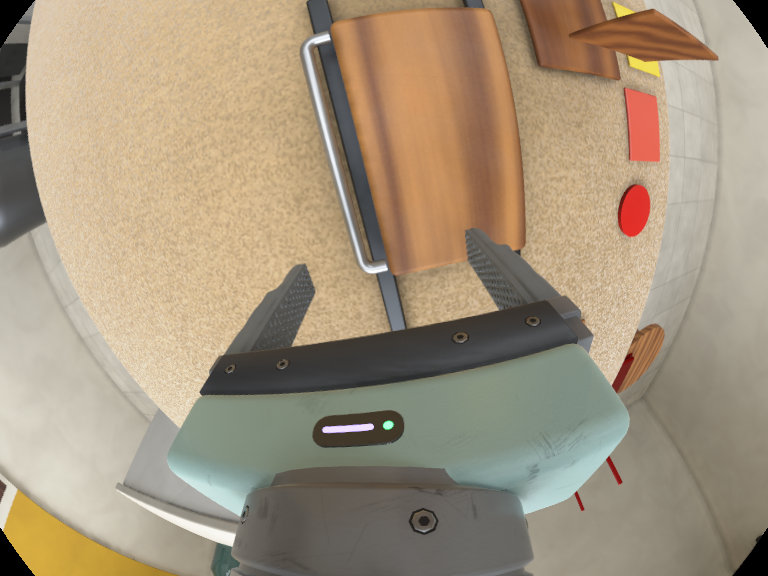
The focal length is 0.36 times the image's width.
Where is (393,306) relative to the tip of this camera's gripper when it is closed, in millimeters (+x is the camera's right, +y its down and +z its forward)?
(8, 36, 87)

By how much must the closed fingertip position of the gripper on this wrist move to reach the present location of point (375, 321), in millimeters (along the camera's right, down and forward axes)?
(-11, 54, 107)

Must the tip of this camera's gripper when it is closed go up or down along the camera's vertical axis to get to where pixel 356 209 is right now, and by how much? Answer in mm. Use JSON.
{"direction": "up", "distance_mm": 51}

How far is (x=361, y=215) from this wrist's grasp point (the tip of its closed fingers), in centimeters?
6.3

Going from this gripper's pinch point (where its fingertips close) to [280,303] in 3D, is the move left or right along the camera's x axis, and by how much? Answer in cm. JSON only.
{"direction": "left", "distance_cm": 5.7}

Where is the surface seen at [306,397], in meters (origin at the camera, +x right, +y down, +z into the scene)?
(-0.019, 0.026, 0.060)

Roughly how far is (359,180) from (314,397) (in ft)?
0.618

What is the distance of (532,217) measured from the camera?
9.49 inches

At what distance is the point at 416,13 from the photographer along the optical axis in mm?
126

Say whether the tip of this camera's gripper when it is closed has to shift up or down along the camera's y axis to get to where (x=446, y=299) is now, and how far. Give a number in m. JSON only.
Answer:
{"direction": "down", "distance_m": 0.030}

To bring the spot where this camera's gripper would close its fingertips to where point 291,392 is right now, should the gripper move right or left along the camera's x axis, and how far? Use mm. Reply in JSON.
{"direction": "left", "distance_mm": 26}

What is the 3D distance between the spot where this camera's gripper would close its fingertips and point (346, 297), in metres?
0.102

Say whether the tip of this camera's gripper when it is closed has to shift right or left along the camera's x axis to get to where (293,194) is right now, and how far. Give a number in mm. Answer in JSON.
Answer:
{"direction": "left", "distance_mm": 81}

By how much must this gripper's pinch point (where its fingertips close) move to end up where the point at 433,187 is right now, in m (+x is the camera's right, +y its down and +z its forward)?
(0.036, -0.059, 0.012)

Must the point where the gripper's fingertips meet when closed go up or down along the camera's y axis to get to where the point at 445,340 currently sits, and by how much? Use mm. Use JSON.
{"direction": "down", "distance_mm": 32}

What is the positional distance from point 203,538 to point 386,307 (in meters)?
3.459

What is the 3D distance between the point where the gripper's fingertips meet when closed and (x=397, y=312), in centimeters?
10.1

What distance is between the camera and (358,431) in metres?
0.048

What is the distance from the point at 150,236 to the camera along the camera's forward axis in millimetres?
223

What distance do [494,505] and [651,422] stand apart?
146.17 inches
